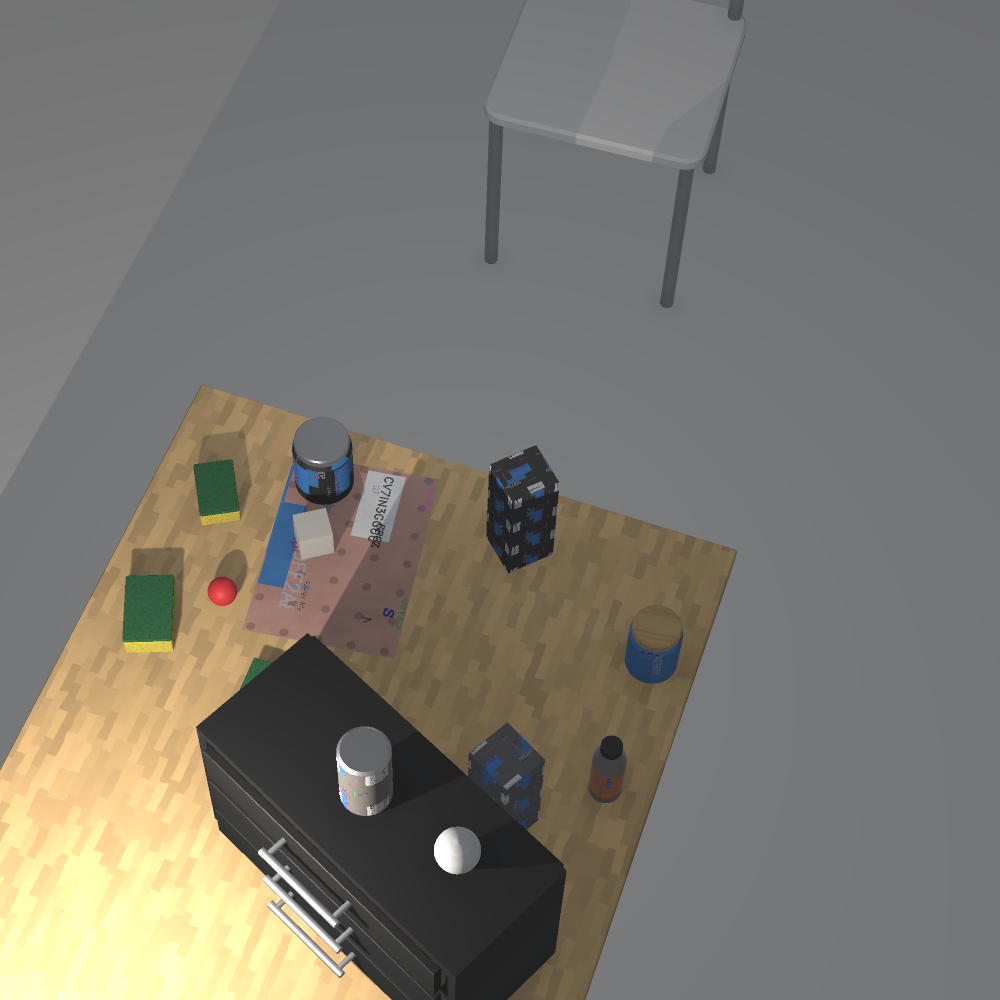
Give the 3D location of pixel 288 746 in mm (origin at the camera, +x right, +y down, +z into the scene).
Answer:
(-265, 309, 2695)

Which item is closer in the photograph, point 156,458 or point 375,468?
point 375,468

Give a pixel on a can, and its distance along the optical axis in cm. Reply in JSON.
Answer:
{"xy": [365, 770], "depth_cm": 254.7}

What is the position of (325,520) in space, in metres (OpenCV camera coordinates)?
(-0.255, 0.030, 3.141)

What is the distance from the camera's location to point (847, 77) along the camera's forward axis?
4816mm

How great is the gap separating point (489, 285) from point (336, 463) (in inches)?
55.68

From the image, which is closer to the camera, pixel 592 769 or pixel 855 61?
pixel 592 769

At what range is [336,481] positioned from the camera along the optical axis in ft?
10.387

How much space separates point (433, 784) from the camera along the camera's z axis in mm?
2673

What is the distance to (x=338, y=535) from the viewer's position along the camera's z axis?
3189mm

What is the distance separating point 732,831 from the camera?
3837 mm

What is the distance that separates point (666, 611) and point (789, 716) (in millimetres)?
1024

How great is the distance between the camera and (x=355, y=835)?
2.633 m

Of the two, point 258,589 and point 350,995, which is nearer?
point 350,995

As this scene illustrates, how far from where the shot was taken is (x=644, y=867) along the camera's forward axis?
12.453 feet

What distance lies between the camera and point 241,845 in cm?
287.5

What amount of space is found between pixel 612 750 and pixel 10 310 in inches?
80.87

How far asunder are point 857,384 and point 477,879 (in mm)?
2035

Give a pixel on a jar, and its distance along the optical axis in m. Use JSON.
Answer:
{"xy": [654, 644], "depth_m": 2.984}
